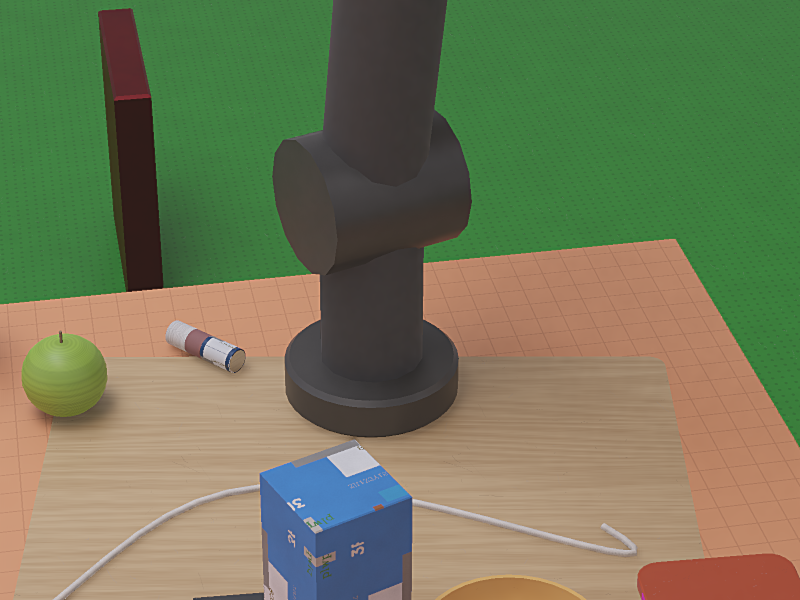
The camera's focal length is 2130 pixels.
Given 730 centimeters, is pixel 471,250 nearer the camera than that? Yes or no?
Answer:
yes
What depth would a depth sensor at the camera report for pixel 603,549 (centimeters)?
Answer:
154
closest to cam between pixel 358,434 and pixel 336,551?
Answer:
pixel 336,551
depth of the battery at 205,346
In centimeters, please.
Answer:
174
What's the depth to pixel 447,103 (centimeters)?
Answer:
363
camera to pixel 383,389 distance pls
In centimeters, please.
Answer:
166
So how far away from us is pixel 428,257 in this picture (centimeters)?
Answer:
321
I want to know how far the battery at 205,346 is from pixel 447,103. In centimeters, please.
Answer:
195
